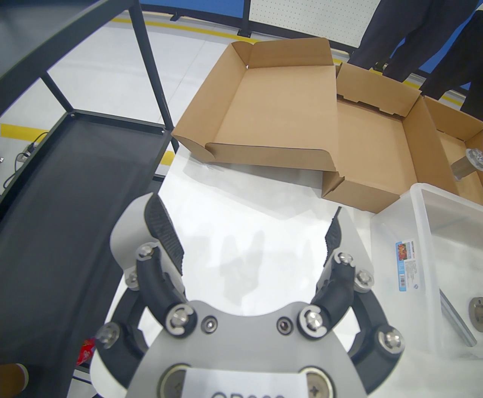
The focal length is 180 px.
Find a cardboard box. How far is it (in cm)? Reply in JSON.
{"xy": [265, 105], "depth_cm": 34.6}
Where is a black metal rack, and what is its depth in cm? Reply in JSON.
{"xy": [61, 209], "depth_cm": 42.9}
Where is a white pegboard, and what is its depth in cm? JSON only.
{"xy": [342, 21], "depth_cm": 130.8}
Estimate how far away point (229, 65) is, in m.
0.372
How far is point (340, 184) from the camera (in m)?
0.258
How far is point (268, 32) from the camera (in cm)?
148.8
